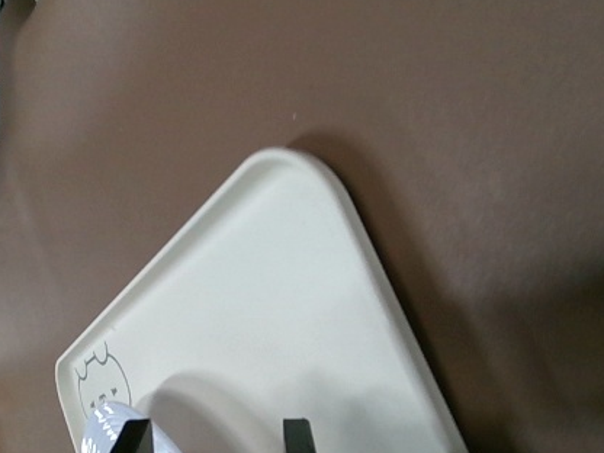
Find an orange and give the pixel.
not in view

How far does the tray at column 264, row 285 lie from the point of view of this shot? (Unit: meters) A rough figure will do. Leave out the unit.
0.23

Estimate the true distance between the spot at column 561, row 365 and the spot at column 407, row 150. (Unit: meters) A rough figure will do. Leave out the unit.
0.07

